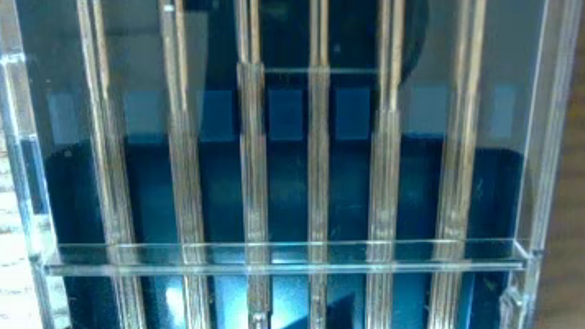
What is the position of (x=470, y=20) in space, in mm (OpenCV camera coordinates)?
(21, -17, 64)

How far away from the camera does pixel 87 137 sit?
67 mm

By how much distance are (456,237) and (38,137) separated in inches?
2.19

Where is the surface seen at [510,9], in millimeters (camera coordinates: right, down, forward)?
(26, -19, 65)

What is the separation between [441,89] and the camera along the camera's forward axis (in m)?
0.07

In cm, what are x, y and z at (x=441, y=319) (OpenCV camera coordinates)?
(2.1, 2.2, 7.4)

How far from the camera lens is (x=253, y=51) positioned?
0.213ft

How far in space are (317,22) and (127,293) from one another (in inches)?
1.73

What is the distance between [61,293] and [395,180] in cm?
4.7

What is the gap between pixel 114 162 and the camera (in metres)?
0.07

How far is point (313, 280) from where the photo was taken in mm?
73

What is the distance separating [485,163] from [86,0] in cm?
5.3

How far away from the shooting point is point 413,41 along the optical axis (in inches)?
2.55

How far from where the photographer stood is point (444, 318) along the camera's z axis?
0.07 m

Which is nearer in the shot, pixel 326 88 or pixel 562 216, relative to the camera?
pixel 326 88

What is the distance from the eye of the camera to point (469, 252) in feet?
0.23

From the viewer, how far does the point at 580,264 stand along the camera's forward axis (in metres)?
0.09

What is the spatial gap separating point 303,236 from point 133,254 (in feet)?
0.07

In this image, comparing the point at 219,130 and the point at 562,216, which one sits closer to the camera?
the point at 219,130
